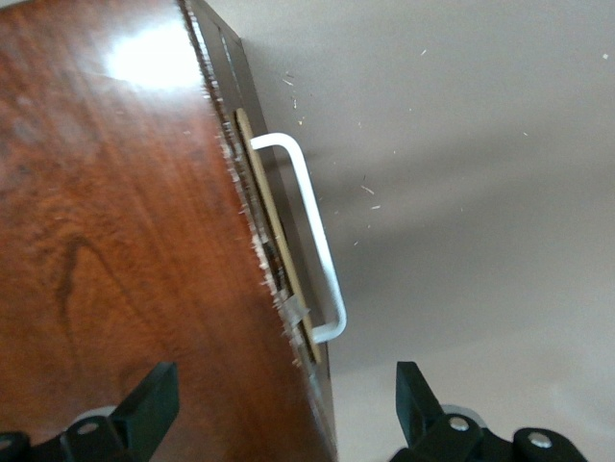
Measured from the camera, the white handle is twelve inches away.
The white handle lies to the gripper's right.
